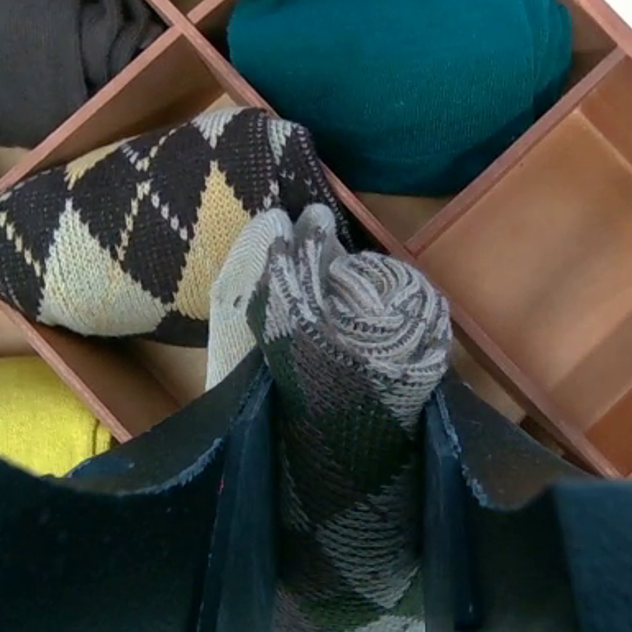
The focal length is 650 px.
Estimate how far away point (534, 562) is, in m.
0.047
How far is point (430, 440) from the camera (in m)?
0.093
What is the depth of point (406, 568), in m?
0.120
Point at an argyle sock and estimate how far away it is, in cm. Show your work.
Location: (109, 245)
Edges: (10, 304), (322, 177)
Size in pixels = sqrt((322 - 10)^2 + (304 - 177)^2) = 337 px
Physical size ≈ 8.1 cm
Depth = focal length * physical size / size in pixels = 650 * 8.1 / 337 = 15.6 cm
